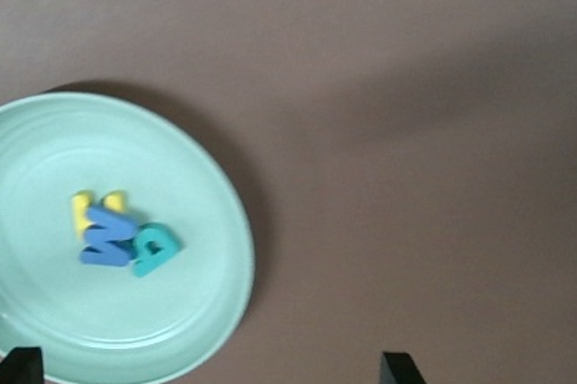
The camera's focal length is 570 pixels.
distance camera the mint green plate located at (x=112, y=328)
About 38.1 centimeters.

Check: the mint green plate lies to the left of the end effector?
Yes

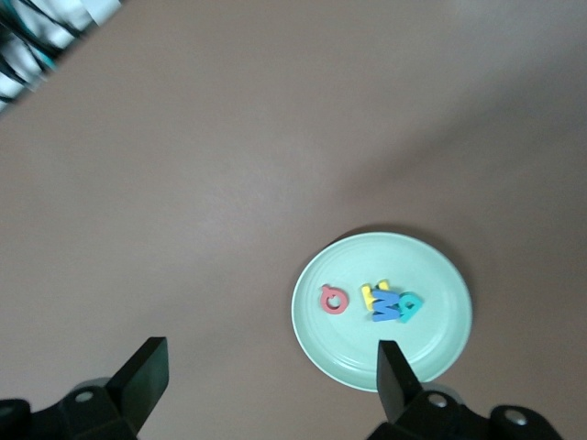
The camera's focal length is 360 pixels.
distance camera the mint green plate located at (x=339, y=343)
About 44.0 centimeters.

Check: the mint green plate lies to the left of the end effector?
No

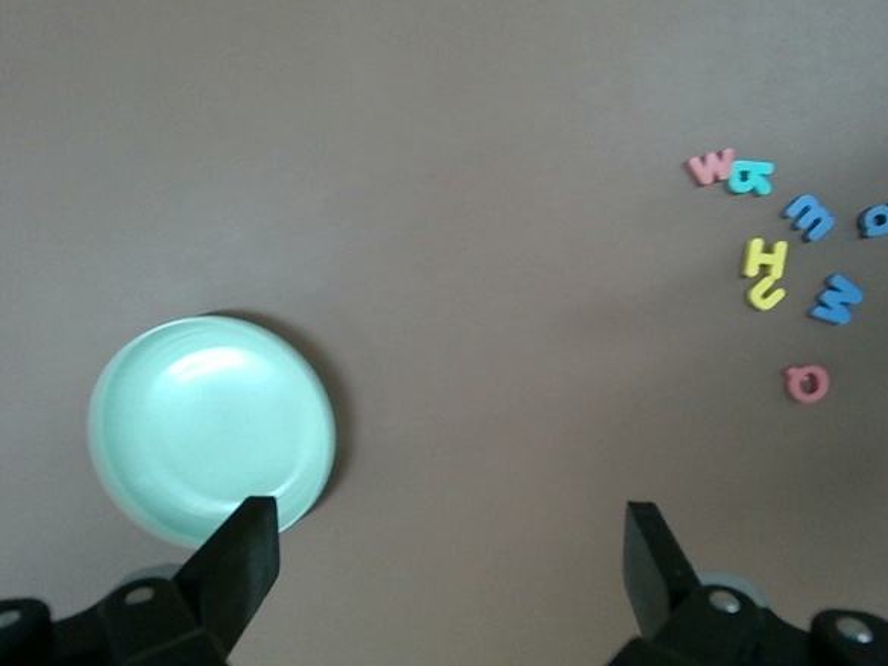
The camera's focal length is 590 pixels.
distance camera the mint green plate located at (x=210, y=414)
About 50.2 centimeters.

Check: the mint green plate lies to the left of the end effector?
Yes

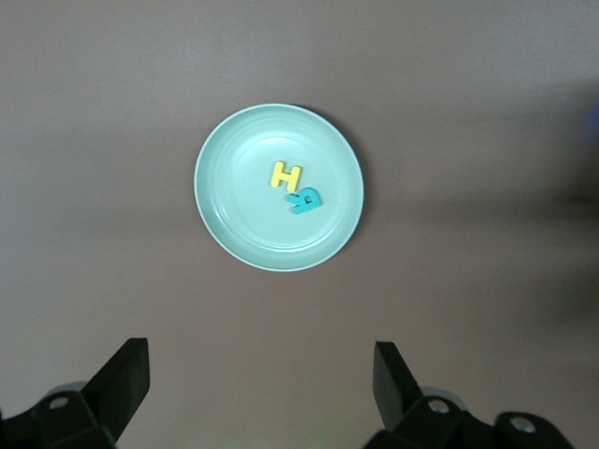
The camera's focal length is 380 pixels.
distance camera the mint green plate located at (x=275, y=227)
About 47.7 centimeters.

